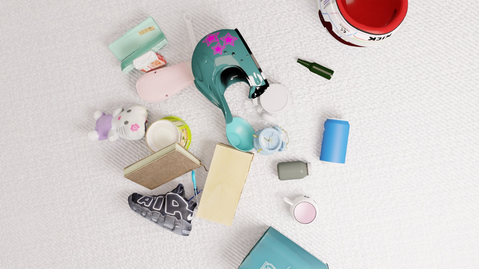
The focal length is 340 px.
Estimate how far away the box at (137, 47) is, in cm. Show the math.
Edges: (117, 59), (160, 28)
True size across the line of sight: about 17.8 cm
Size in pixels = sqrt((160 - 117)^2 + (59 - 28)^2) = 53 px
Distance = focal length * true size / size in pixels = 340 * 17.8 / 53 = 114.2 cm
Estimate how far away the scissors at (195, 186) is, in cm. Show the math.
Edges: (192, 170), (197, 206)
True size across the line of sight: about 11.9 cm
Size in pixels = sqrt((197 - 192)^2 + (206 - 170)^2) = 36 px
Distance = focal length * true size / size in pixels = 340 * 11.9 / 36 = 112.4 cm
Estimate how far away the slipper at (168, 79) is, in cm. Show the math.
Edges: (137, 92), (193, 74)
True size across the line of sight: about 19.8 cm
Size in pixels = sqrt((193 - 137)^2 + (92 - 74)^2) = 59 px
Distance = focal length * true size / size in pixels = 340 * 19.8 / 59 = 114.1 cm
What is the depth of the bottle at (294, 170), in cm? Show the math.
Edges: (277, 171), (311, 168)
True size across the line of sight: about 11.2 cm
Size in pixels = sqrt((311 - 277)^2 + (171 - 168)^2) = 34 px
Distance = focal length * true size / size in pixels = 340 * 11.2 / 34 = 112.0 cm
